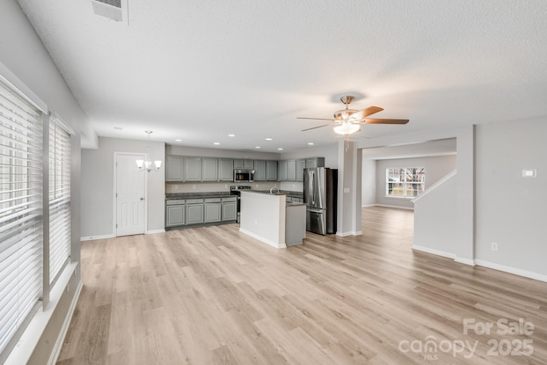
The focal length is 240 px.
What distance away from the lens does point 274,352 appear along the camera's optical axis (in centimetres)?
203

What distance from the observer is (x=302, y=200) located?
23.3 feet

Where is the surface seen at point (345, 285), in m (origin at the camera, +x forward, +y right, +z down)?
(3.31, 1.00, 1.43)

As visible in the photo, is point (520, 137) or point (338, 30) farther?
point (520, 137)

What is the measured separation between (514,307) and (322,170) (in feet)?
13.5

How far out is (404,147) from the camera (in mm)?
8628

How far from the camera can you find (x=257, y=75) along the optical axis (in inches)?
88.6

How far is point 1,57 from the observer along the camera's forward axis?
1.15m

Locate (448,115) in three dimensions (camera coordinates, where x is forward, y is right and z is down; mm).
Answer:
(3591, 2626, -1003)

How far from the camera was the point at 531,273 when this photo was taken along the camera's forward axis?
12.2 feet

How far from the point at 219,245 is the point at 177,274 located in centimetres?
155

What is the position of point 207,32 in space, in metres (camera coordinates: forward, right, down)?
(1.60, -0.44, -1.01)

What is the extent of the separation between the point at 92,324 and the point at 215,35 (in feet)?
9.51

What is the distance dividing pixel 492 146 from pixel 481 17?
3647mm

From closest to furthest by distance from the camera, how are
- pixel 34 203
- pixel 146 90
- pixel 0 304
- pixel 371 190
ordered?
pixel 0 304 → pixel 34 203 → pixel 146 90 → pixel 371 190

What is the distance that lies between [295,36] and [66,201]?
2898mm

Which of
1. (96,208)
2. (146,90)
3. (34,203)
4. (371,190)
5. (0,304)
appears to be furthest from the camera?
(371,190)

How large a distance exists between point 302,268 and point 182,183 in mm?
4975

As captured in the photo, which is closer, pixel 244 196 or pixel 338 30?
pixel 338 30

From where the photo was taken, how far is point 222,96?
9.25 feet

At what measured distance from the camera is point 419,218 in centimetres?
506

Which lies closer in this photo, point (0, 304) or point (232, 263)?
point (0, 304)

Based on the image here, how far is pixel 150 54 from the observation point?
6.22ft
